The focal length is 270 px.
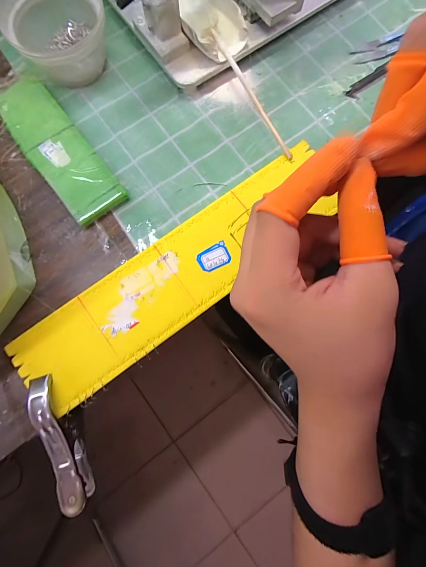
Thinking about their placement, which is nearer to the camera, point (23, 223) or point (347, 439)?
point (347, 439)

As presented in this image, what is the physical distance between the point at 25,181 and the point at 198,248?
0.200 meters

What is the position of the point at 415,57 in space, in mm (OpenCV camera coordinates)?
(88, -99, 118)

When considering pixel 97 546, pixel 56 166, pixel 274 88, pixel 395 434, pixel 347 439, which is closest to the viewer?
pixel 347 439

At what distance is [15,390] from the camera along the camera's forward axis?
249mm

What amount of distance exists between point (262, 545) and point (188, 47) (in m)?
1.179

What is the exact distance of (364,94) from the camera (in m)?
0.299

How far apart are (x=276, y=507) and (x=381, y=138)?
1.027 metres

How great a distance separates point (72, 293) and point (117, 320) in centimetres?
5.7

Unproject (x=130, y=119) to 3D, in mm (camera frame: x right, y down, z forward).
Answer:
(-91, -182, 293)

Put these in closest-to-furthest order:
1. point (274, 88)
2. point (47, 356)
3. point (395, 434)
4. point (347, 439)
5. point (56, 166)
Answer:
point (347, 439) → point (395, 434) → point (47, 356) → point (56, 166) → point (274, 88)

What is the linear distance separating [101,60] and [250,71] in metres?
0.165

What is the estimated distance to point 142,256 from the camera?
0.844ft

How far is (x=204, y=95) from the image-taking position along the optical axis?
0.979 ft

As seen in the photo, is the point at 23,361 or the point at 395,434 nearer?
the point at 395,434

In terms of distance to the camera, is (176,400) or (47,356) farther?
(176,400)

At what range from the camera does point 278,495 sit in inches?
33.12

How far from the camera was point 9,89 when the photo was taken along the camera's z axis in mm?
285

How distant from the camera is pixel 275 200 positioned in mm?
126

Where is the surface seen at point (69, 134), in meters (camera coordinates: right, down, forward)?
(-0.149, -0.156, 0.275)

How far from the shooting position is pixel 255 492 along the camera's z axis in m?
0.847

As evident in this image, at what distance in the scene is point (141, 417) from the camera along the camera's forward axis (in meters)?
0.854

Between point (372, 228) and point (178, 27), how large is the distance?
11.63 inches
